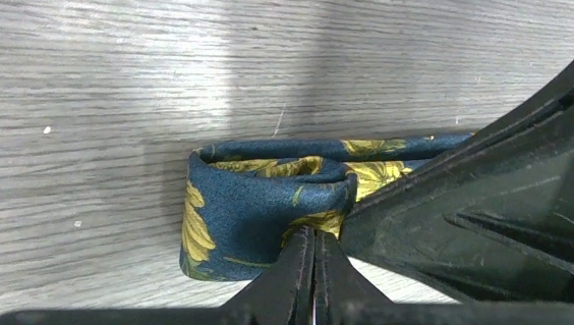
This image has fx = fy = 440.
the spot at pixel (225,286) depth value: 17.4 cm.
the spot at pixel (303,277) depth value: 9.7 cm.
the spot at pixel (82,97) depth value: 12.9 cm.
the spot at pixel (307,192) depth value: 13.3 cm.
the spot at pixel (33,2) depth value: 11.8 cm.
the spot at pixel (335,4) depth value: 16.1 cm.
